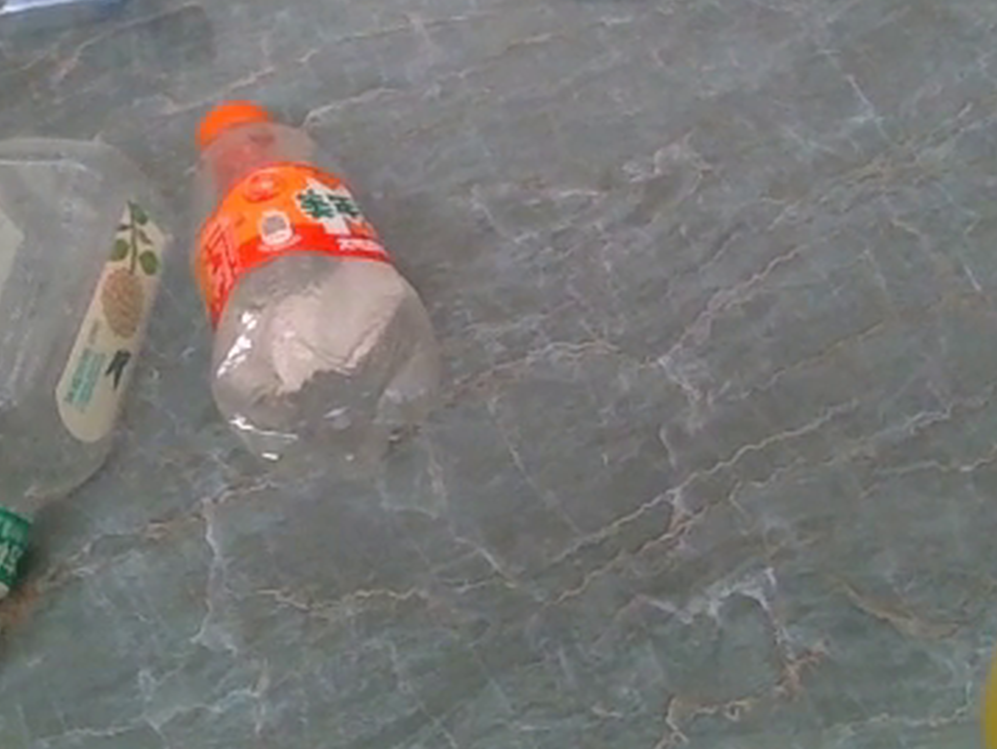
Prompt: Which side of the orange-label bottle at (291, 296) would you tap to send it toward the middle of the picture, right or left?
Response: left

Prompt: If the photo is rotated 180 degrees, on which side of the orange-label bottle at (291, 296) does the green-capped bottle at (43, 335) appear, left or right?
Response: right

